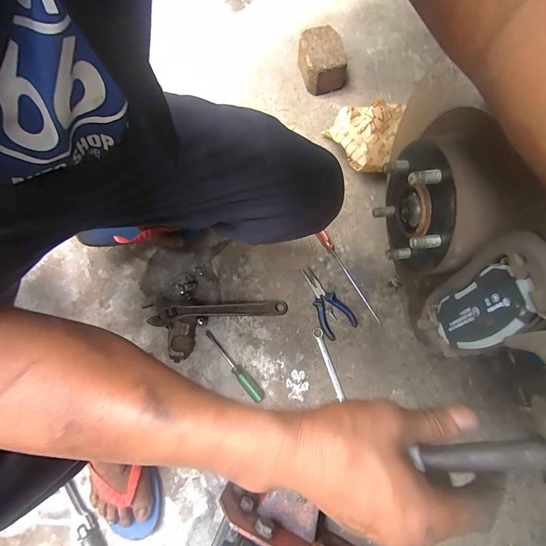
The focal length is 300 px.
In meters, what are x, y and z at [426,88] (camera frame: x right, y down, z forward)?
(0.168, -0.202, 0.327)

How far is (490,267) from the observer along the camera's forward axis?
243 mm

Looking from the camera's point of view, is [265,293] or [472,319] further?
[265,293]

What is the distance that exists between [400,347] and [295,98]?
0.710 metres

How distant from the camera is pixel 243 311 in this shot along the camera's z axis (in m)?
0.637

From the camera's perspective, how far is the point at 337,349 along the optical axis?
24.34 inches

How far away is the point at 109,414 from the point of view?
0.586 feet

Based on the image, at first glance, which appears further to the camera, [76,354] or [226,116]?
[226,116]

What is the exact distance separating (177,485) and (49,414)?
49.4 cm

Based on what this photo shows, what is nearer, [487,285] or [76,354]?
[76,354]

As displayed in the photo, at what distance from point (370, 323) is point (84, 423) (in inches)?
21.98

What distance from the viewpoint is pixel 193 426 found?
0.181 metres

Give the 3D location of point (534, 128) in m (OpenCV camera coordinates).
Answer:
(0.134, -0.074, 0.153)

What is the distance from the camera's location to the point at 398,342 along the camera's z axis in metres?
0.621

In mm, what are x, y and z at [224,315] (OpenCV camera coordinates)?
(-104, 91, 639)

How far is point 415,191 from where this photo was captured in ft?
1.001

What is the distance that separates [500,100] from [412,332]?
538 mm

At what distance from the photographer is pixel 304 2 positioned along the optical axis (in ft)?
3.272

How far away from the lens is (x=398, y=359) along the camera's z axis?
2.002ft

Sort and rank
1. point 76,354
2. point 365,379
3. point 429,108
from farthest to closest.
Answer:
1. point 365,379
2. point 429,108
3. point 76,354

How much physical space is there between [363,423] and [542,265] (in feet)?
0.514

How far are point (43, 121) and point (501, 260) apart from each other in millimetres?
375

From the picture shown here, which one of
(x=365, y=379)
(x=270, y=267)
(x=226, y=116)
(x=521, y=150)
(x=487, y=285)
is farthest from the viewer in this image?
(x=270, y=267)
